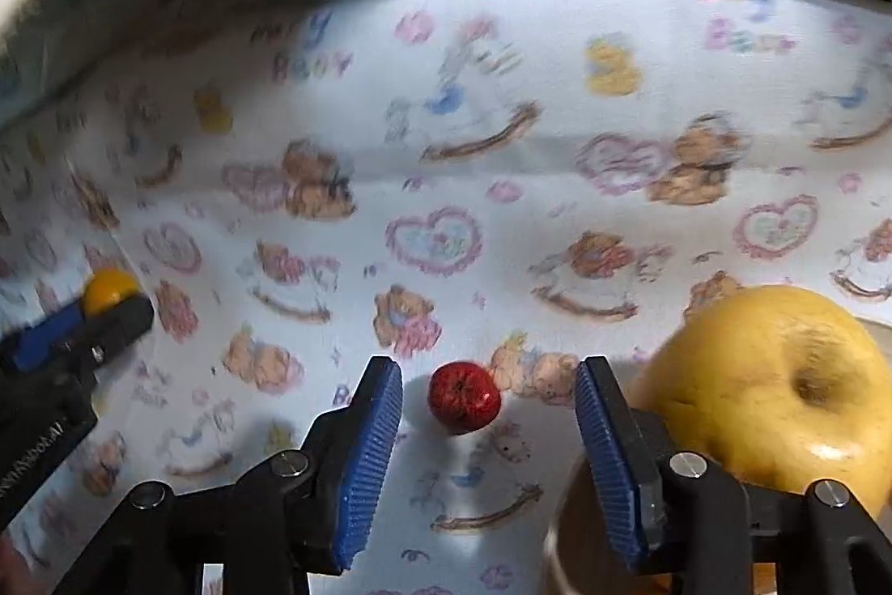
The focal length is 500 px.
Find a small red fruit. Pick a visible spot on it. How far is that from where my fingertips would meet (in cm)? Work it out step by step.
Where the fingertips would meet: at (492, 377), depth ~ 12.9 cm
Small red fruit: at (464, 397), depth ~ 17.3 cm
Ahead = object depth - fingertip depth = 17.3 - 12.9 = 4.4 cm
Right of the fingertips ~ -1.0 cm
Down from the fingertips ~ 2.0 cm
Distance = sqrt(ahead**2 + right**2 + down**2) = sqrt(4.4**2 + (-1.0)**2 + 2.0**2) = 4.9 cm
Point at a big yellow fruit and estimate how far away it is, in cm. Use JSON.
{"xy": [770, 383], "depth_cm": 9.5}
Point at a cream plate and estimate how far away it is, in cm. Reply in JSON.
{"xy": [580, 570], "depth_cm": 12.4}
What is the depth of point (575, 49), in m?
0.131
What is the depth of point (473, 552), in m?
0.147
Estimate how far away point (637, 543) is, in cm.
6.2
